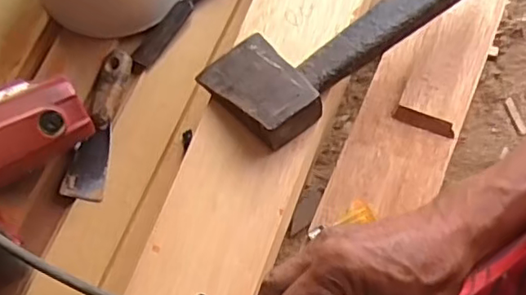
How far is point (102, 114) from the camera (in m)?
0.57
